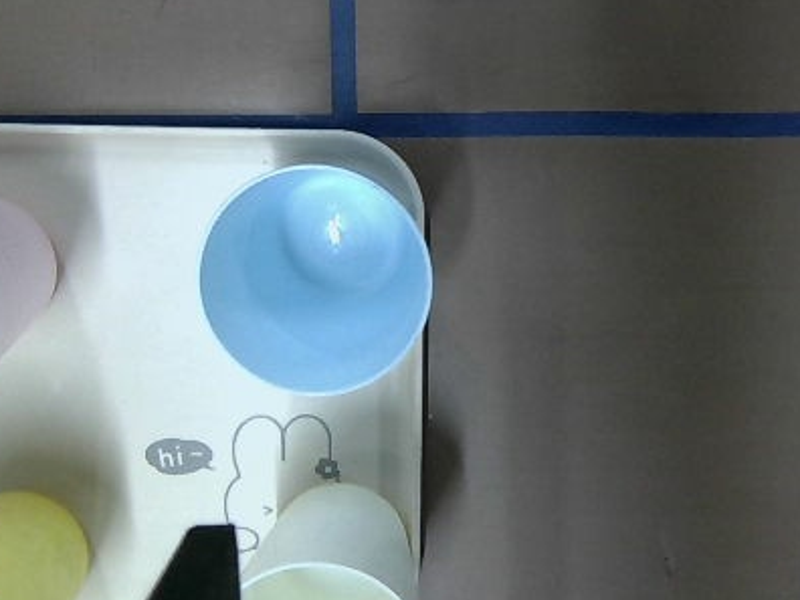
Prompt: Could you tell me how far to the left or right the tray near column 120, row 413 is from the fingers?
Options: 16cm to the right | 16cm to the left
Response: 16cm to the left

Prompt: How far must you still advance to be level with the tray?
Options: 13cm | 41cm | 23cm
Response: 23cm

